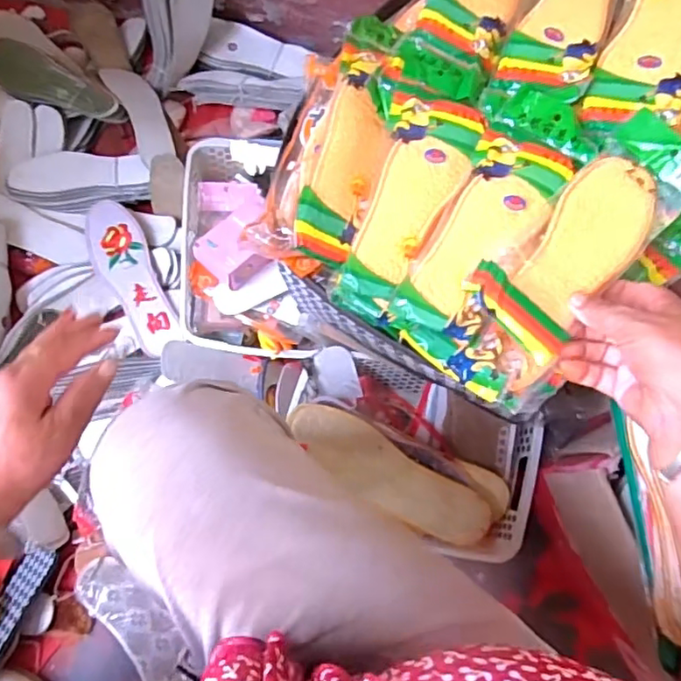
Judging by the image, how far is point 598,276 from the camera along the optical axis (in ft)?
1.423

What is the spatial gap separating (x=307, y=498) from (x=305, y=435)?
361 mm

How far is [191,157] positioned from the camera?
2.602ft

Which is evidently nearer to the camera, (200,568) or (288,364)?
(200,568)

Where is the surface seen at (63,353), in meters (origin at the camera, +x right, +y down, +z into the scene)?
(-0.172, 0.008, 0.354)

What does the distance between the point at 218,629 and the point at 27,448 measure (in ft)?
0.489

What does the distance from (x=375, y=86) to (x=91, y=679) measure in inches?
29.77

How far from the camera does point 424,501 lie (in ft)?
2.211

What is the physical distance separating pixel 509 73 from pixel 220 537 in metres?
0.437

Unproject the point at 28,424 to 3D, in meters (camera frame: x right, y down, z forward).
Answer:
(-0.177, 0.047, 0.323)

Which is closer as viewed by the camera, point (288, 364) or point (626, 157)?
point (626, 157)

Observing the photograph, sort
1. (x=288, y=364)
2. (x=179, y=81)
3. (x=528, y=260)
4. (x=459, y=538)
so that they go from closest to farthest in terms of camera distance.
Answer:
1. (x=528, y=260)
2. (x=459, y=538)
3. (x=288, y=364)
4. (x=179, y=81)

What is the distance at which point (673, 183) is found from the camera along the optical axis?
476 millimetres

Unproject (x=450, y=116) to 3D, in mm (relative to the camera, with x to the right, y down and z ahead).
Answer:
(91, -188, 499)

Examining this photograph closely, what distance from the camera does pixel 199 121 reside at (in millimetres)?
917

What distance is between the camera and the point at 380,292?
477 millimetres

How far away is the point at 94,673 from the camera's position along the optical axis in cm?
72.0

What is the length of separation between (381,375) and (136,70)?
0.624 metres

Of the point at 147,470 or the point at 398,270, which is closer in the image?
the point at 147,470

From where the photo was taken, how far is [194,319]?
75.6cm

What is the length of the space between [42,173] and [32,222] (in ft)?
0.245

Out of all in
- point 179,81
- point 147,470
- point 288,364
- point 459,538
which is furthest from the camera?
point 179,81

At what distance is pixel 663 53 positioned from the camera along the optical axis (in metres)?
0.494
